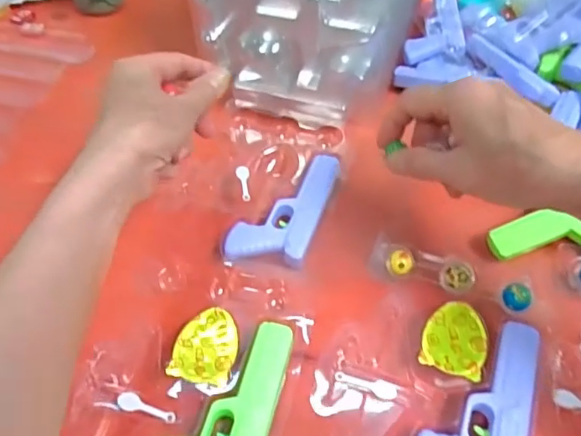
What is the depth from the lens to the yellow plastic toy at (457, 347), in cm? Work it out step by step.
Edge pixels: (452, 301), (452, 376)
Actual size across the line of sight: about 4.9 cm
Size in pixels = 376 - 301 = 75 px
Focal length: about 530 px
Depth = focal length * actual size / size in pixels = 530 * 4.9 / 75 = 34.6 cm
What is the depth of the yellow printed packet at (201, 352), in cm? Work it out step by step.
Edge pixels: (220, 307), (194, 383)
Actual size across the line of sight: about 5.2 cm
Size in pixels = sqrt((220 - 194)^2 + (383 - 307)^2) = 80 px
Depth = focal length * actual size / size in pixels = 530 * 5.2 / 80 = 34.5 cm
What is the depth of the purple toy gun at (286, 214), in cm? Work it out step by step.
Edge pixels: (226, 260), (340, 163)
Actual size across the line of sight: about 11.8 cm
Size in pixels = sqrt((340 - 226)^2 + (260 - 163)^2) = 150 px
Depth = focal length * actual size / size in pixels = 530 * 11.8 / 150 = 41.7 cm
